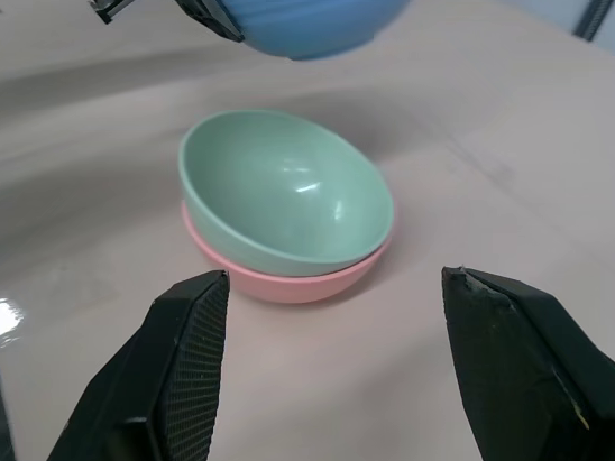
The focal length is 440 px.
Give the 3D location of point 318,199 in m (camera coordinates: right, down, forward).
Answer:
(0.008, -0.024, 0.334)

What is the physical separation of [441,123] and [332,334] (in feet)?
0.940

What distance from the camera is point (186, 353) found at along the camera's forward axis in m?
0.068

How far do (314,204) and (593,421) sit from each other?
282 millimetres

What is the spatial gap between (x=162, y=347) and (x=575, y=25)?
0.928m

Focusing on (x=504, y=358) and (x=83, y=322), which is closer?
(x=504, y=358)

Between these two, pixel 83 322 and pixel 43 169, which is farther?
pixel 43 169

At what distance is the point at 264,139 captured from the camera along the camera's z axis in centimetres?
32.6

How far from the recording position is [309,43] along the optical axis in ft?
0.851

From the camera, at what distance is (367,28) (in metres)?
0.262

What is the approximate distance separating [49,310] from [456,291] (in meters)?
0.274

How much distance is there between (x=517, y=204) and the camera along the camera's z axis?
398 millimetres

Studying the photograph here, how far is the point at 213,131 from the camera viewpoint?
0.295 m

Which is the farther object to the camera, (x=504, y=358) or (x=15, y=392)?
(x=15, y=392)

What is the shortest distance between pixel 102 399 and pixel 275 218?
265mm

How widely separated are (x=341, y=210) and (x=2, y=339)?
0.234 meters

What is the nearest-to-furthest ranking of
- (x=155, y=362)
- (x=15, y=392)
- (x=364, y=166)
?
(x=155, y=362) → (x=15, y=392) → (x=364, y=166)

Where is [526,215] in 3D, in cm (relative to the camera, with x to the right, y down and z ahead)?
(19.1, -1.3, 38.8)

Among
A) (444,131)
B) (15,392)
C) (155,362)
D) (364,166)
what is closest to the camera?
(155,362)

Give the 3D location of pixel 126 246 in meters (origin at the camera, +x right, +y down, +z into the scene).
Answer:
(-0.133, 0.012, 0.321)

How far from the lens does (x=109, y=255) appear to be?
31.4 centimetres

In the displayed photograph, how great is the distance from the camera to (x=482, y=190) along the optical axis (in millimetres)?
405

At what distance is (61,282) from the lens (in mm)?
296
